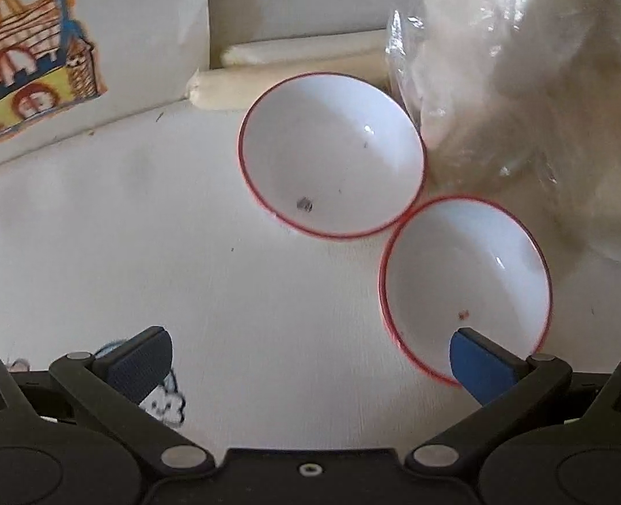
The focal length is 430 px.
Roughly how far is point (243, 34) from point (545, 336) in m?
0.224

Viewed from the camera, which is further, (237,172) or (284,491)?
(237,172)

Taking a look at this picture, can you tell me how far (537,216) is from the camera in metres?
0.244

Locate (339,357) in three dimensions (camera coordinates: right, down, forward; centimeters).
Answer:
(1.4, 5.2, 20.9)

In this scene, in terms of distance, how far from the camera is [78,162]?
219mm

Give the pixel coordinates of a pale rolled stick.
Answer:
[289, 68]

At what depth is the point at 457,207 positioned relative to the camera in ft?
0.660

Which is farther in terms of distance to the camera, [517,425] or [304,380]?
[304,380]

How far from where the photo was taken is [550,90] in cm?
16.4

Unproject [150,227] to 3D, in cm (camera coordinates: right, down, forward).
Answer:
(-8.4, -1.2, 21.6)

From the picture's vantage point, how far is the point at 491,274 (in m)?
0.221

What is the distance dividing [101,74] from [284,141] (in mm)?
106

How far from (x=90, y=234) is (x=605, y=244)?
0.966ft

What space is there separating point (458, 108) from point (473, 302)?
0.334 feet

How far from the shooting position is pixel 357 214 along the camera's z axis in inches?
8.80

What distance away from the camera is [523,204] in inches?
9.61

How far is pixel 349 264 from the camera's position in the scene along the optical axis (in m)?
0.223

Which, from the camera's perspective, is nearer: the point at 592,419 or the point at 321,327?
the point at 592,419
